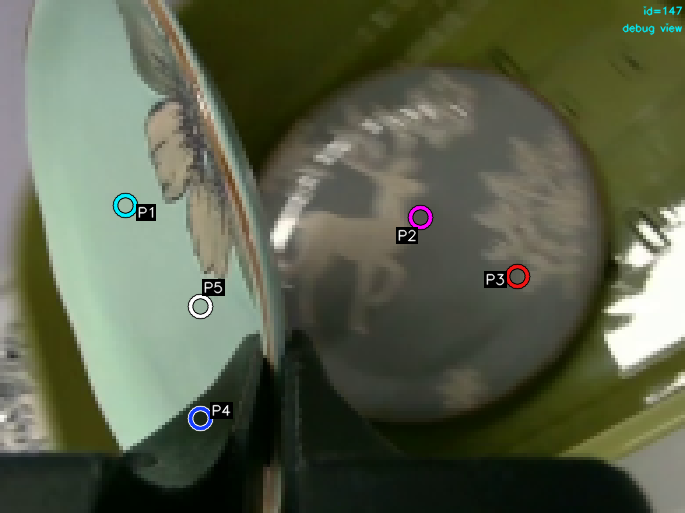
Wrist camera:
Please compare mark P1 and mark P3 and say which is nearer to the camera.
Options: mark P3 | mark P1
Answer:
mark P1
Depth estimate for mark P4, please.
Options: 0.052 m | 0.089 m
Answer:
0.089 m
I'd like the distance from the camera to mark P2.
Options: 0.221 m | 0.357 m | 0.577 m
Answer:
0.357 m
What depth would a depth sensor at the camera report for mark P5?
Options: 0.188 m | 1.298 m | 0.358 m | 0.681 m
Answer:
0.188 m
